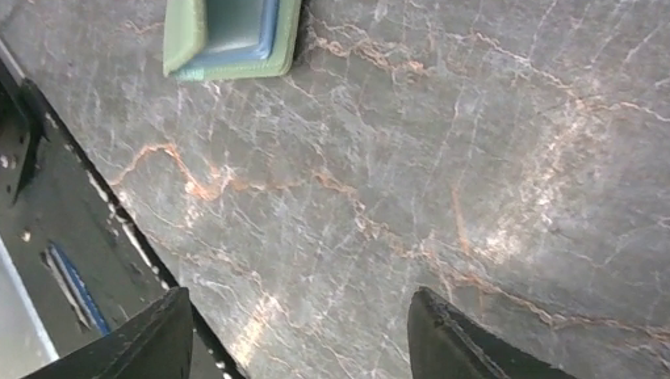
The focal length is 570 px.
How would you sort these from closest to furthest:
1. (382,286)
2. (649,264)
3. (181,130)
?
(649,264) → (382,286) → (181,130)

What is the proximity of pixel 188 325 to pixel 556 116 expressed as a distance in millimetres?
109

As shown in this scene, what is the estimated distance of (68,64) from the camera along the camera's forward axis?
1.139 ft

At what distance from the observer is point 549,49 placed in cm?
15.7

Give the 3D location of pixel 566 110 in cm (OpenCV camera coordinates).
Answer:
(6.0, -2.0, 15.3)

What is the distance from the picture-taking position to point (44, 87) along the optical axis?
371 millimetres

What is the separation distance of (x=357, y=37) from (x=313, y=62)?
0.021 m

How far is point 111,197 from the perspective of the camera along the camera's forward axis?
31.2 centimetres

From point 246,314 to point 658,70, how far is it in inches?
6.58

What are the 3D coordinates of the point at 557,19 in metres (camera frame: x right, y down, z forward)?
(0.058, -0.045, 0.156)

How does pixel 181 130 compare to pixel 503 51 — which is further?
pixel 181 130

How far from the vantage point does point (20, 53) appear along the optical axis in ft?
1.306

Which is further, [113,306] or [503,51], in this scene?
[113,306]

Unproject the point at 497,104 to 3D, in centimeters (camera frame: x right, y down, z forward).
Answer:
(4.6, -2.4, 16.6)

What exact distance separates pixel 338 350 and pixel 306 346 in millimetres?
16

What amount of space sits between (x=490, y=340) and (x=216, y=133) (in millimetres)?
174

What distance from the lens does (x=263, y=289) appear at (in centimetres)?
22.7

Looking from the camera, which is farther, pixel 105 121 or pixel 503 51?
pixel 105 121

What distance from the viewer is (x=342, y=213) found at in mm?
201

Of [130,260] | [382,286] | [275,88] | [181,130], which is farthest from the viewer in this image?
[130,260]

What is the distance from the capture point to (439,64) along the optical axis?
7.02 inches

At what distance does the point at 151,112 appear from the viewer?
0.930 ft

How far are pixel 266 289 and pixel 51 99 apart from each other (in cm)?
22.9
